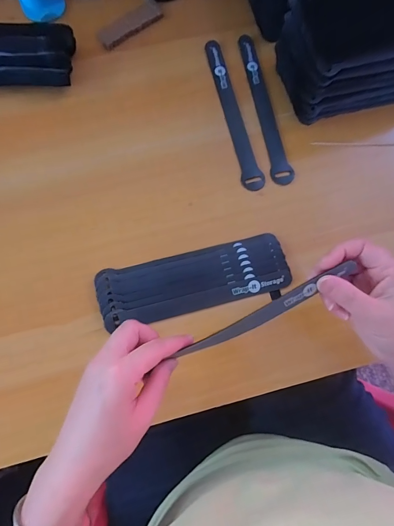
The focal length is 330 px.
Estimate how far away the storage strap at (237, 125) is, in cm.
39.4
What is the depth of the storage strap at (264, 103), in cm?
39.4
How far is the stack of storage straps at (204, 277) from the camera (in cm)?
34.6
